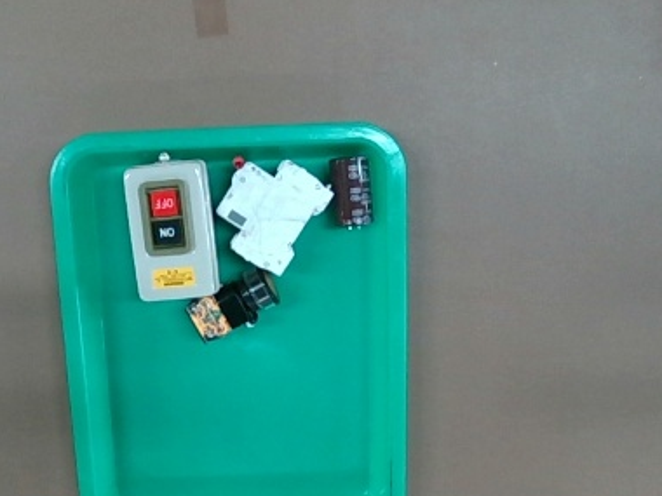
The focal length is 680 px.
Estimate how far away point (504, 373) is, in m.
0.553
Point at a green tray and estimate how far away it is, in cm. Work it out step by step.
Pixel: (260, 434)
Edge pixels: (64, 340), (406, 329)
Span in the image = sqrt((406 - 64)^2 + (340 - 329)^2) = 342 px
Physical span ≈ 26.2 cm
Depth = focal length * physical span / span in the image = 680 * 26.2 / 342 = 52.1 cm
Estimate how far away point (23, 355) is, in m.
0.554
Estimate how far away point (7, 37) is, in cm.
50.3
